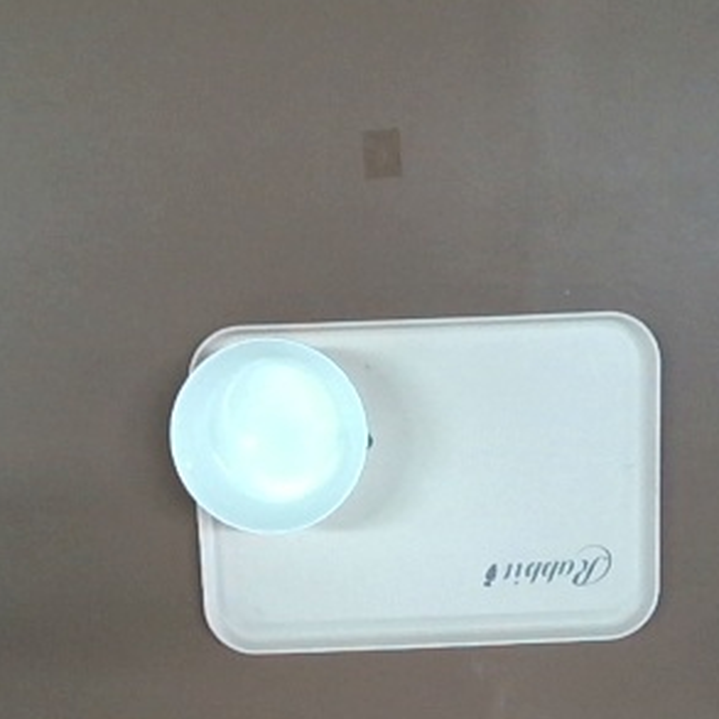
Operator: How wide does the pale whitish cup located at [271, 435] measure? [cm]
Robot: 11.9 cm
